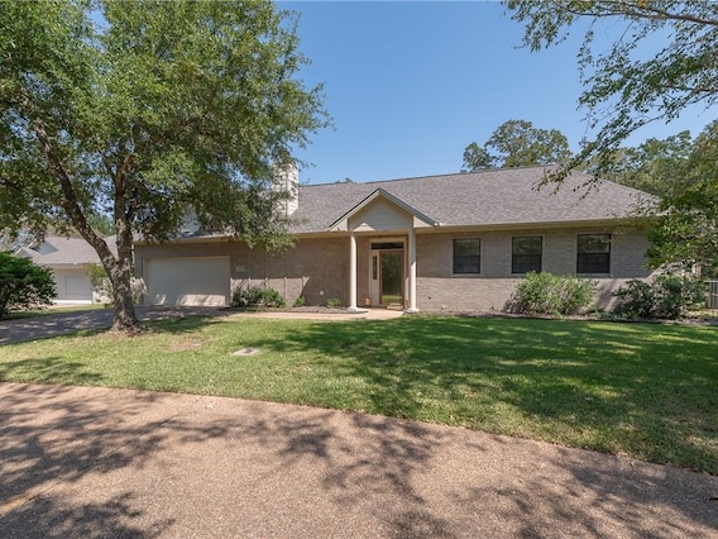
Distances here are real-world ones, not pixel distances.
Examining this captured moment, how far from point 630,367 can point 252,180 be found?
972 cm

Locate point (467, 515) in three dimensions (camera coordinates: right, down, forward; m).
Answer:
(0.72, 1.65, 2.50)

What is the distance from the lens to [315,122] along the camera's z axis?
33.6 ft

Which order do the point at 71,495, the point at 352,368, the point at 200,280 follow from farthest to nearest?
the point at 200,280
the point at 352,368
the point at 71,495

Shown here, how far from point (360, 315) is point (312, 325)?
9.48ft

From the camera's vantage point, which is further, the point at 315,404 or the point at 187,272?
the point at 187,272

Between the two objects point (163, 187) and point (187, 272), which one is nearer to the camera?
point (163, 187)

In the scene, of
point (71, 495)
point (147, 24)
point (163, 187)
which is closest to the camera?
point (71, 495)

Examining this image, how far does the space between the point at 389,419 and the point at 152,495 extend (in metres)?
2.26

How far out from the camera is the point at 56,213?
34.0 ft

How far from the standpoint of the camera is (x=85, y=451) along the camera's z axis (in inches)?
135

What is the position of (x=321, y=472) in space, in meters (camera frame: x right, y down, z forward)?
(-0.31, 1.65, 3.01)

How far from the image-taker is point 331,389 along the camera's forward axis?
490 centimetres

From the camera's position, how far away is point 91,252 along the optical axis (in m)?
25.1

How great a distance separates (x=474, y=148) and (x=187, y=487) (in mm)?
44549

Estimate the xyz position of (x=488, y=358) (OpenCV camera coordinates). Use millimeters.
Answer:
(2236, 1544, 6458)

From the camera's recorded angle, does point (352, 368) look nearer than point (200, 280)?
Yes

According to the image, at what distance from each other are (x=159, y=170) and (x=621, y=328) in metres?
11.4

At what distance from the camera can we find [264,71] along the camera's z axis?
314 inches

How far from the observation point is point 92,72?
6.64 m

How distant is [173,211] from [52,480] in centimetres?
895

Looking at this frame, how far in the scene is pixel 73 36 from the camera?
279 inches

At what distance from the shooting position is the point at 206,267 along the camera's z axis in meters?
17.8
